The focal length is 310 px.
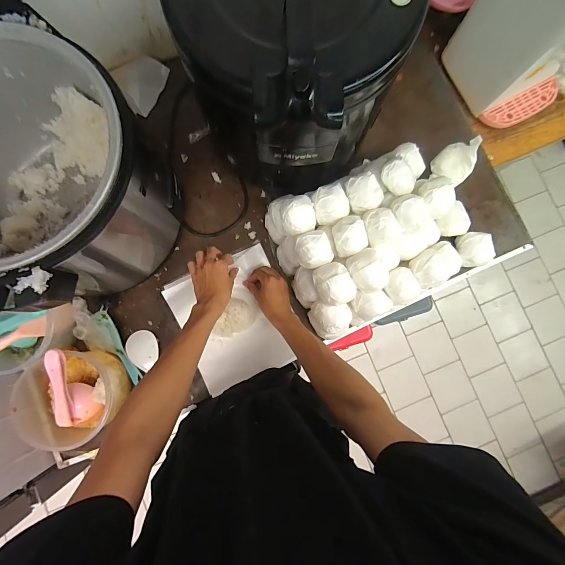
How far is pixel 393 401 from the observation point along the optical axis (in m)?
1.53

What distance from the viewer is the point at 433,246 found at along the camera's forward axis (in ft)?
2.33

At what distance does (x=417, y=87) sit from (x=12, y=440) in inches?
48.27

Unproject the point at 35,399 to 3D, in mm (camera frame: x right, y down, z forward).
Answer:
(-540, 255, 675)

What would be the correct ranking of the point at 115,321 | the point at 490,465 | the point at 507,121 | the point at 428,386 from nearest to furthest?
the point at 490,465
the point at 115,321
the point at 507,121
the point at 428,386

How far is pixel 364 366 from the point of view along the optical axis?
154.7 centimetres

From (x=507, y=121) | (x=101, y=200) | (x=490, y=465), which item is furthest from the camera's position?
(x=507, y=121)

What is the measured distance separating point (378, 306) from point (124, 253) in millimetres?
560

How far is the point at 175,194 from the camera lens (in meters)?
0.63

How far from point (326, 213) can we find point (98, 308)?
0.55m

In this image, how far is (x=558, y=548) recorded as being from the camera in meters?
0.22

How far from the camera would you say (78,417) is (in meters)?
0.63

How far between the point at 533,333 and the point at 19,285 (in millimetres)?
2055

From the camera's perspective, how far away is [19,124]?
0.60 m

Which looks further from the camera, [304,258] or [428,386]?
[428,386]

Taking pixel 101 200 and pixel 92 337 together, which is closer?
pixel 101 200

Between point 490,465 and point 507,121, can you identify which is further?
point 507,121

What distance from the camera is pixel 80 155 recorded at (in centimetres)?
62.1

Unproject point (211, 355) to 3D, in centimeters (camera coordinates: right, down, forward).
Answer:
(-16.6, 17.0, 71.8)

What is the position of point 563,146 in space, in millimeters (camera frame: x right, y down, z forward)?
(1548, -748, 1702)

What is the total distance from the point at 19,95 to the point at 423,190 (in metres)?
0.77

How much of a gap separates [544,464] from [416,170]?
5.640 feet

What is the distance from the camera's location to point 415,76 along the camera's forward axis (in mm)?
817
